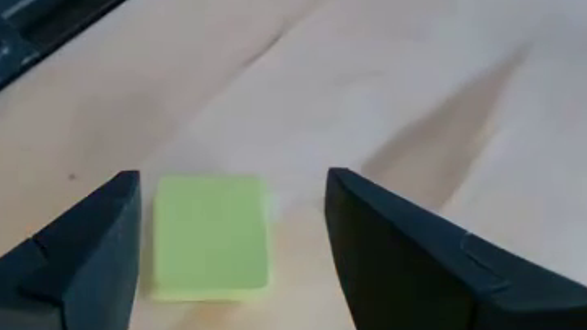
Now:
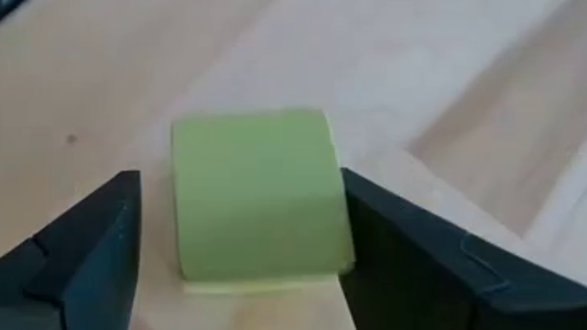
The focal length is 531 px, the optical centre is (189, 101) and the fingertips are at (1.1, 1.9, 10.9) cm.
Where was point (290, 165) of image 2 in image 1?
[232, 214]
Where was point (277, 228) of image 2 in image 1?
[223, 257]
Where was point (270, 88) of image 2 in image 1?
[223, 150]
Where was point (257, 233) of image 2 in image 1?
[210, 260]
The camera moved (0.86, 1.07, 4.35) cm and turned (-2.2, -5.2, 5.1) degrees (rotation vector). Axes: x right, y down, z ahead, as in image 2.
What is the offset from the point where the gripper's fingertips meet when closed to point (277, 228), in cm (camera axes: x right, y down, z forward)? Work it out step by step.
Same point in image 1: (223, 257)
Lens distortion: small
Without the rotation = (223, 257) rotated by (2.2, 5.2, -5.1) degrees = (284, 231)
Disparity in x = 284 − 277 = 7 px, too small to triangulate
Depth by eye ≈ 9.2 cm
Right of the camera = (x − centre x) × depth / focal length = (277 − 189) × 9.2 / 531 = 1.5 cm
Down from the camera = (y − centre y) × depth / focal length = (228 − 101) × 9.2 / 531 = 2.2 cm
Offset = (right, down, depth) − fingertips = (1.5, 2.2, 9.2) − (1.1, 1.9, 10.9) = (0.4, 0.3, -1.7) cm
Would closing now pinch that exact spot? yes
